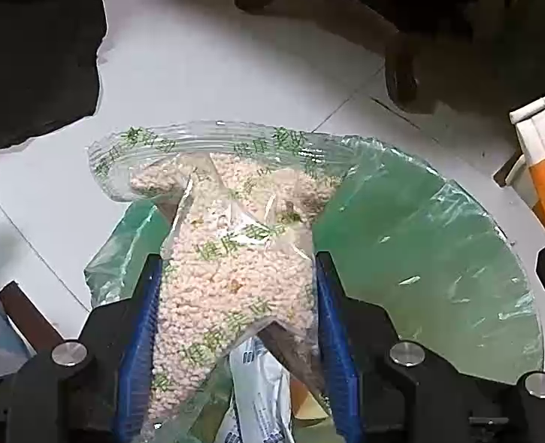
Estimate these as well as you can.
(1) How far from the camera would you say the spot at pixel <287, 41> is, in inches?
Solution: roughly 44.6 in
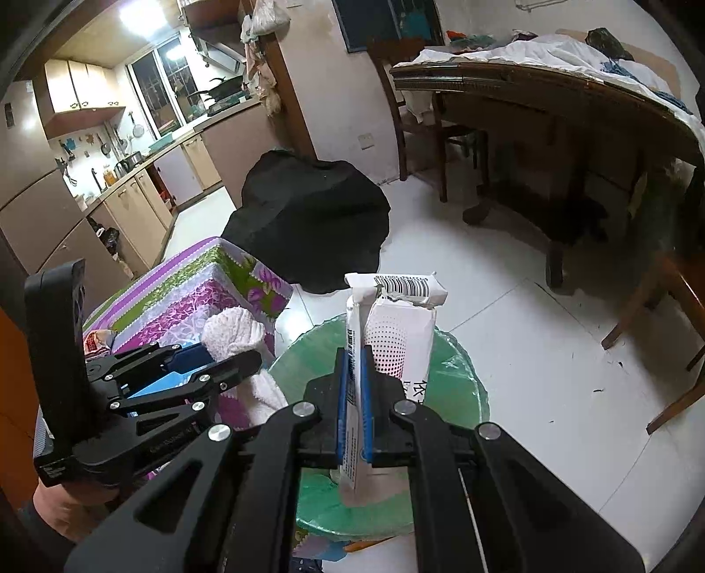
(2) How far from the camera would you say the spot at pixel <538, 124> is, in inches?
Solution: roughly 17.3 in
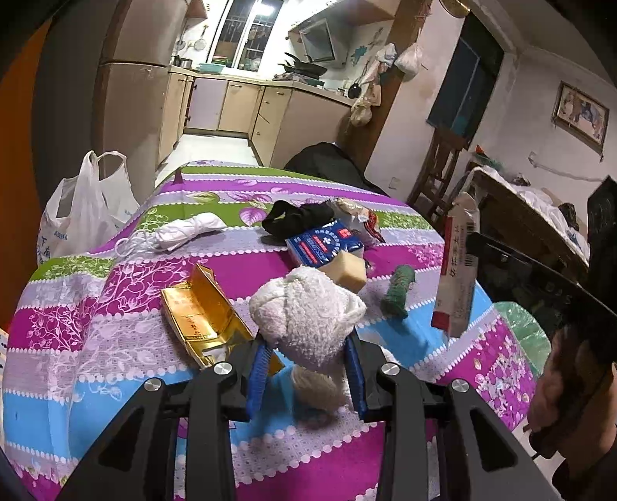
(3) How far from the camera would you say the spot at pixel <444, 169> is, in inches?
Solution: roughly 67.8 in
